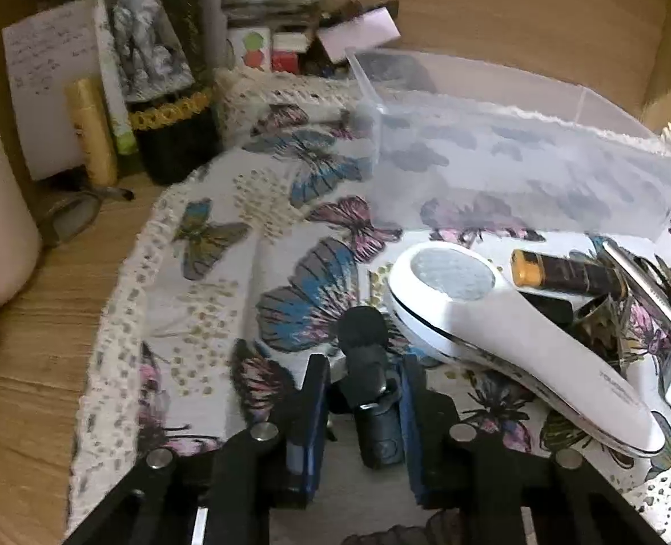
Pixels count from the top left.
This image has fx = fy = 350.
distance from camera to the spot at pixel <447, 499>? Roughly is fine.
6 centimetres.
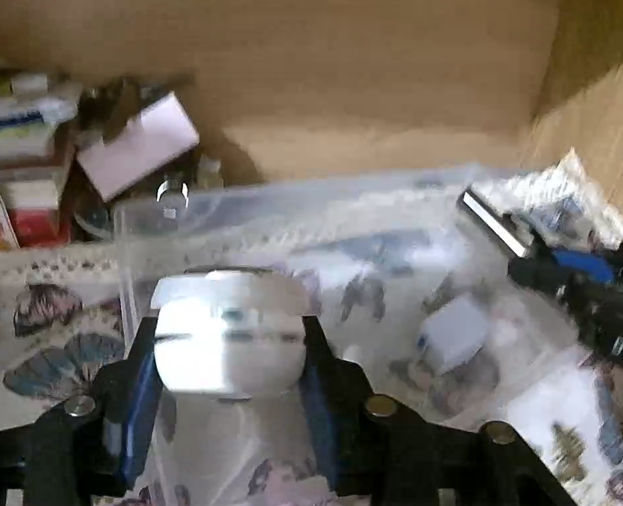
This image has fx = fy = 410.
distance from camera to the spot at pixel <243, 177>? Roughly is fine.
36 centimetres.
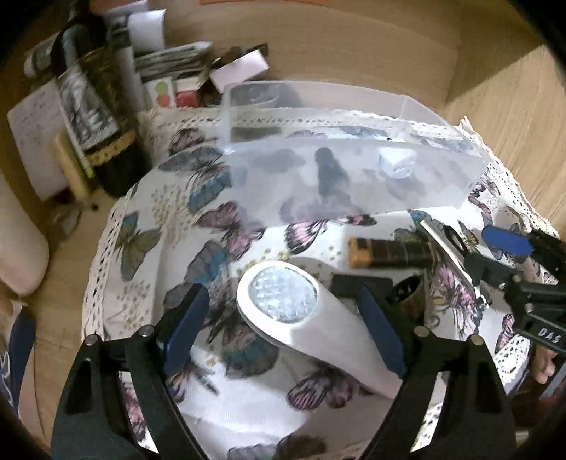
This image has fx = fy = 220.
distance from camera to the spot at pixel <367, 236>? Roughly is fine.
17 centimetres.
